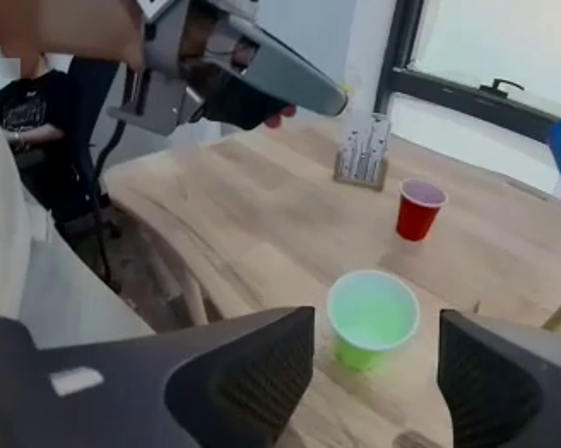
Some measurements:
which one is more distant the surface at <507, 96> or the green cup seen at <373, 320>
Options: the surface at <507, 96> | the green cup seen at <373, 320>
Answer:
the surface at <507, 96>
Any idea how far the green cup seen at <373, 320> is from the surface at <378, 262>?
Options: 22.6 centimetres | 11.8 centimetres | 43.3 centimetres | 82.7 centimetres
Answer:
11.8 centimetres
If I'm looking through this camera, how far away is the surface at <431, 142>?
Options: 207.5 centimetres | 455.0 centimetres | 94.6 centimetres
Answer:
94.6 centimetres
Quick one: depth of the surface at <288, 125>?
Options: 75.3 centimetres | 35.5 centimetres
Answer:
75.3 centimetres
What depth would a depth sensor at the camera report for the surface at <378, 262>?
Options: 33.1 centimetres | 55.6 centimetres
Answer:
33.1 centimetres
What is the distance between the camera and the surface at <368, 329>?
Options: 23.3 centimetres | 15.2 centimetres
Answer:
23.3 centimetres
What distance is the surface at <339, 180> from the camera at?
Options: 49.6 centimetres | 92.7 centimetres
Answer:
49.6 centimetres
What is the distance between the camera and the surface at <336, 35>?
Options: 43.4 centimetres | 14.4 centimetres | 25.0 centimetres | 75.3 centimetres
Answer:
75.3 centimetres
